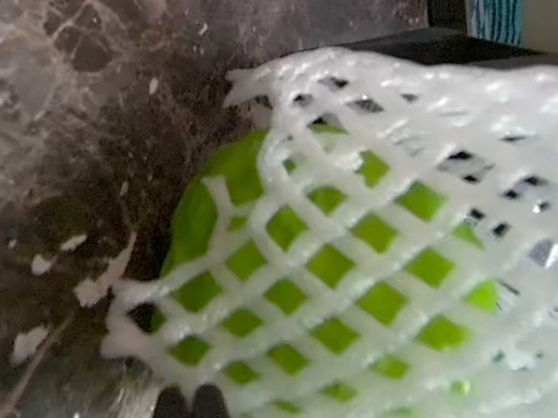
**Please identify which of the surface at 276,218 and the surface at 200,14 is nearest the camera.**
surface at 276,218

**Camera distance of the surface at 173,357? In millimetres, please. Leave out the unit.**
113

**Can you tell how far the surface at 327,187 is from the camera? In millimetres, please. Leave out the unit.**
110

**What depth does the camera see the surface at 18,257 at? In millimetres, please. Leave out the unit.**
99

